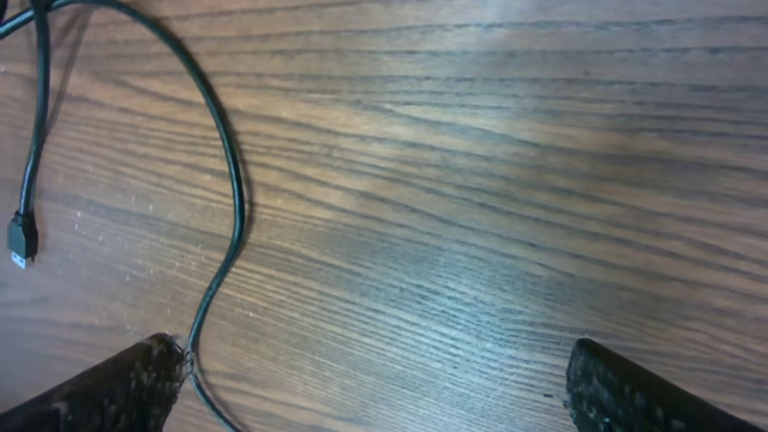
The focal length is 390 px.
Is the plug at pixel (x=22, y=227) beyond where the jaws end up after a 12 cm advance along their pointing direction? Yep.
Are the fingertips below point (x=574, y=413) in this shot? Nope.
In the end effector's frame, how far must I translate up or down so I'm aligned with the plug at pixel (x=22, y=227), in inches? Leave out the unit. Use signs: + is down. +1.7
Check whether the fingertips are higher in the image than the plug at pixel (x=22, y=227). Nope.
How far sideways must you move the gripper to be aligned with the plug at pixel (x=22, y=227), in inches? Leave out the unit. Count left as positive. +9.4
